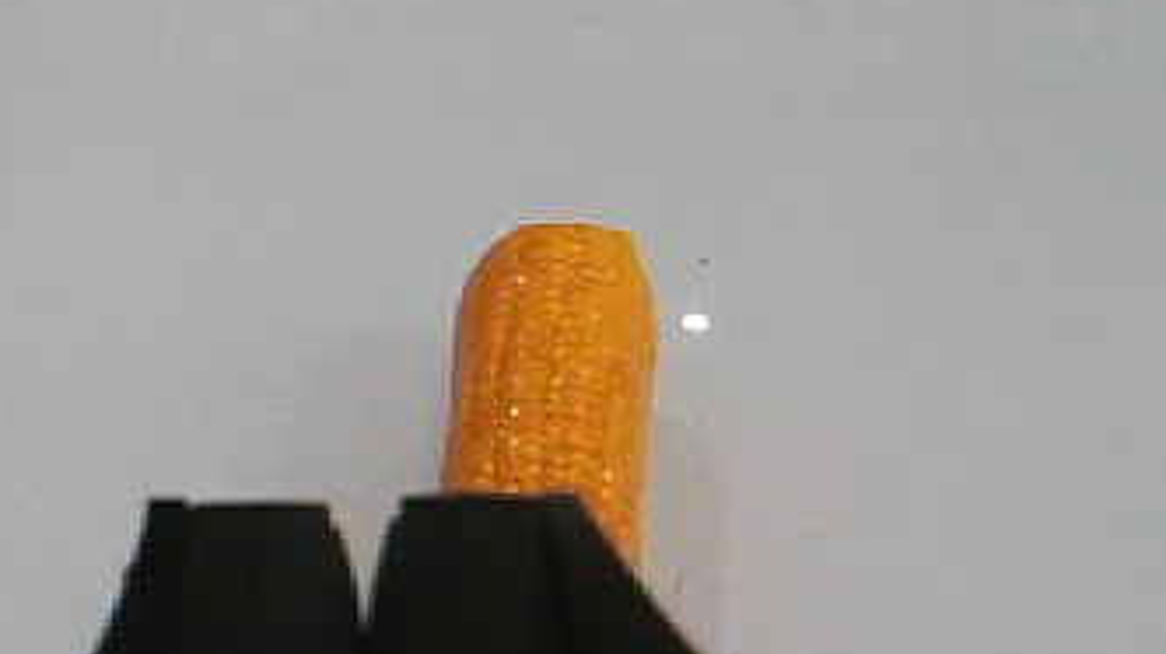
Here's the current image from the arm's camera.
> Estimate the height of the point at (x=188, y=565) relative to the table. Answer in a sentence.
It's 17.6 centimeters up.
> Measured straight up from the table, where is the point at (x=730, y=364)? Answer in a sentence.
It's 0.0 centimeters up.
